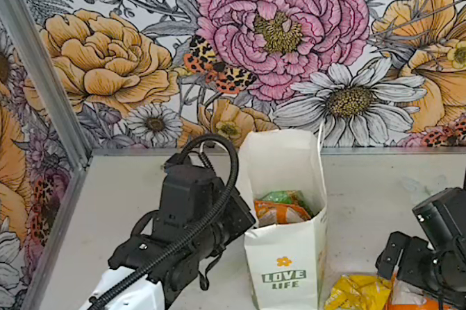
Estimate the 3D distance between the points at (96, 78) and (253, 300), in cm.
58.9
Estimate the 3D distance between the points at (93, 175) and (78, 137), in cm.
9.1
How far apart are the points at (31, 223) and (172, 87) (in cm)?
40.2
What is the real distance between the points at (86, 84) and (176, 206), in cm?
66.4
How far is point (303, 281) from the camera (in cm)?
89.4
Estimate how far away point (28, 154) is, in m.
1.06
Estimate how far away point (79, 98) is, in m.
1.16
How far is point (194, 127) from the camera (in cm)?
123.0
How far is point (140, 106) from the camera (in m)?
1.18
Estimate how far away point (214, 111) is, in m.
1.19
